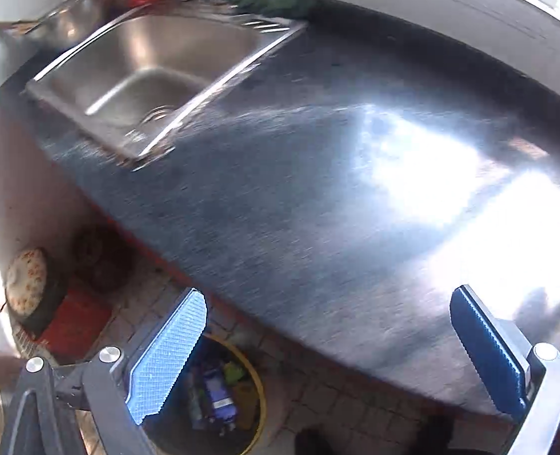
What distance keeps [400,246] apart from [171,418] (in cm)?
57.5

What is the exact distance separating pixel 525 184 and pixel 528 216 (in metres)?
0.051

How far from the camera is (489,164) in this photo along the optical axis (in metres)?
0.302

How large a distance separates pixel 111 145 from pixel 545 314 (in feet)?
1.681

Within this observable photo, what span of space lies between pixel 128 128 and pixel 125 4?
0.550 meters

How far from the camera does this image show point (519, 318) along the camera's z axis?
0.703 feet

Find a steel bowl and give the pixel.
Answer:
(69, 14)

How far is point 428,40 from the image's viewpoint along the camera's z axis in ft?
1.359

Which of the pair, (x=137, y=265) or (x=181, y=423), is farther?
(x=137, y=265)

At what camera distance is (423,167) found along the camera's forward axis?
0.986 ft

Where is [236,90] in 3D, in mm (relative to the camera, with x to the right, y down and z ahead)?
(-61, -175, 370)

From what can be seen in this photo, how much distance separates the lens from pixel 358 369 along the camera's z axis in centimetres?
21.1

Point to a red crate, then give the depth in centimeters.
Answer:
[74,319], 79.6 centimeters

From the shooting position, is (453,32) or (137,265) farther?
(137,265)

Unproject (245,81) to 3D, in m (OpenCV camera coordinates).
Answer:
(-0.051, -0.193, 0.379)

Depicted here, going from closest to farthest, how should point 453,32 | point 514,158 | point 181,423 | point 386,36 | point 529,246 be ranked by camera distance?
1. point 529,246
2. point 514,158
3. point 453,32
4. point 386,36
5. point 181,423

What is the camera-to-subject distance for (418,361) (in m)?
0.210

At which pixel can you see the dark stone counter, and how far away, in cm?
(324, 179), 29.6 cm

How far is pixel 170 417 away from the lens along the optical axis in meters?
0.521

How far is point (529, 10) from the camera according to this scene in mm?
263

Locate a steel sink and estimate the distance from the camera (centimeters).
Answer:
(149, 74), 65.7 centimeters
